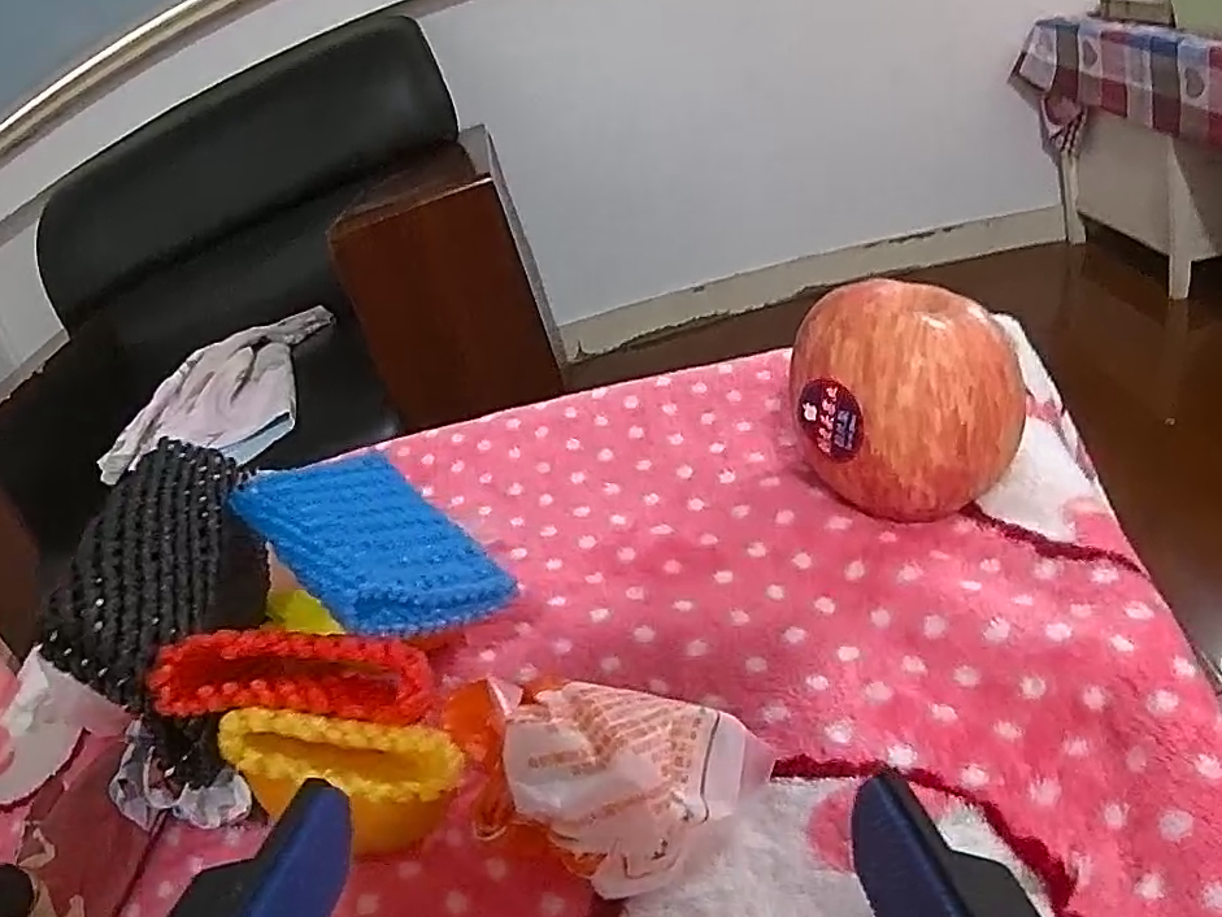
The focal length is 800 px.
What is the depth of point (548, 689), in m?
0.18
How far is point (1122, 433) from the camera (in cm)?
102.4
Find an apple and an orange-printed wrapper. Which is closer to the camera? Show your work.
Apple: at (908, 418), depth ≈ 22.4 cm
Orange-printed wrapper: at (635, 769), depth ≈ 16.2 cm
Compare the depths: 16.2 < 22.4
Closer to the camera: orange-printed wrapper
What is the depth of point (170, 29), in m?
1.04
